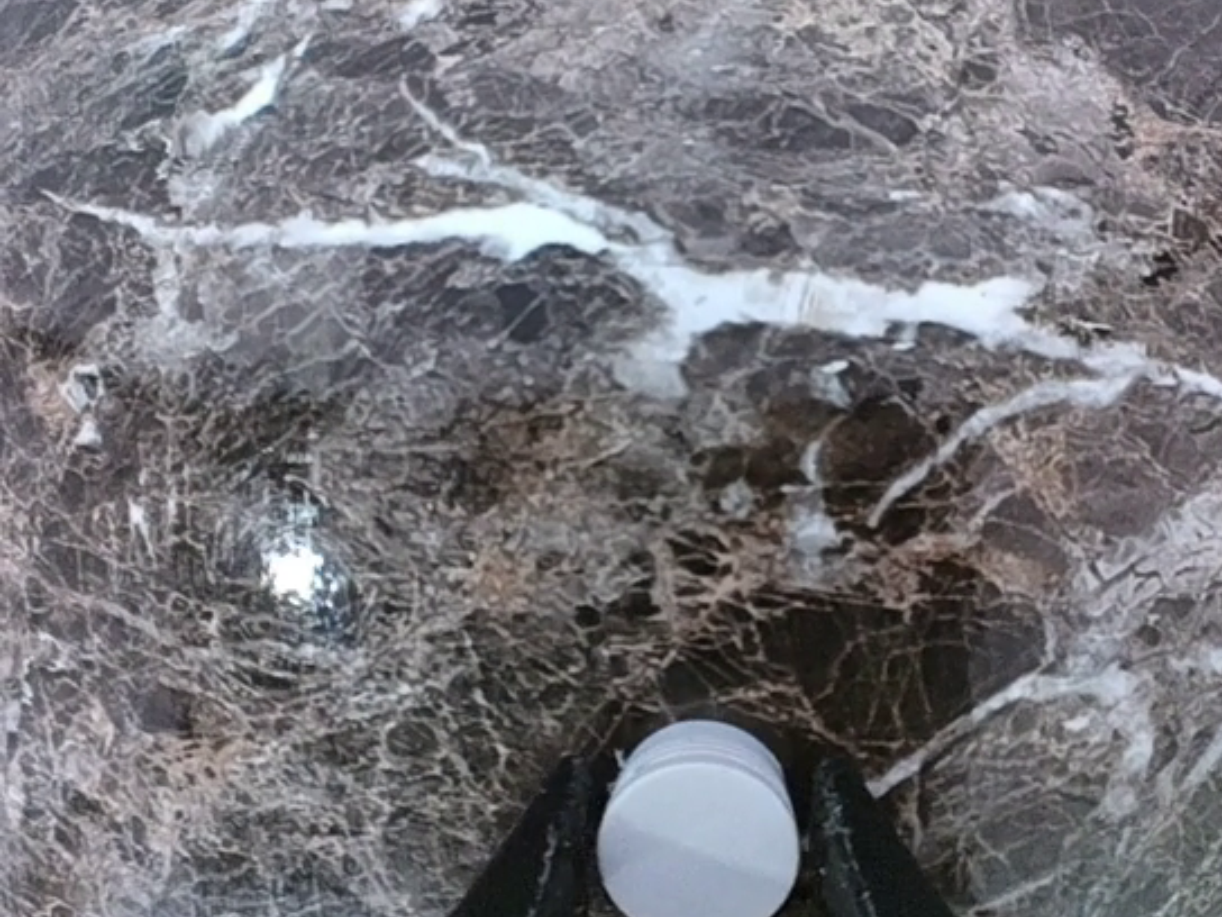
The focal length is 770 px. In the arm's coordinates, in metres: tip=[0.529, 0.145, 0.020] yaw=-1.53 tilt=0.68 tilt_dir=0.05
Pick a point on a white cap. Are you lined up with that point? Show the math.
White cap: pixel (697, 832)
Where the gripper would land if it went straight down: (700, 787)
Gap right in the image ≈ 0.000 m
Gap up in the image ≈ 0.000 m
Image right, in the arm's axes = (cos(yaw), sin(yaw)) = (cos(-1.53), sin(-1.53)) = (0.041, -0.999)
Image up, in the arm's axes = (-sin(yaw), cos(yaw)) = (0.999, 0.041)
Move = gap right × image right + gap up × image up = 0.000 × (0.041, -0.999) + 0.000 × (0.999, 0.041) = (0.000, 0.000) m
New position = tip + move = (0.529, 0.145) + (0.000, 0.000) = (0.529, 0.145) m
Distance to move = √(0.000² + 0.000²) = 0.000 m
Lined up (within 0.02 m)? 0.000 < 0.02, so yes
